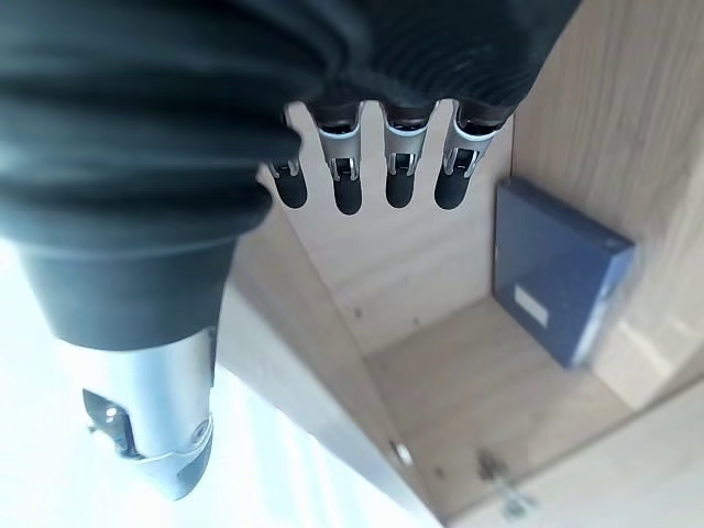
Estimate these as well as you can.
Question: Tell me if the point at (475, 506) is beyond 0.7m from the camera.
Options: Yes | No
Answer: No

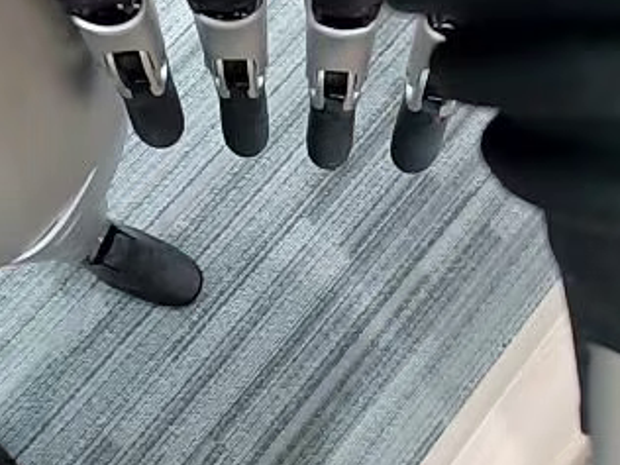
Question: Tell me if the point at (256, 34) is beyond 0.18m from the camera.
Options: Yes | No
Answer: No

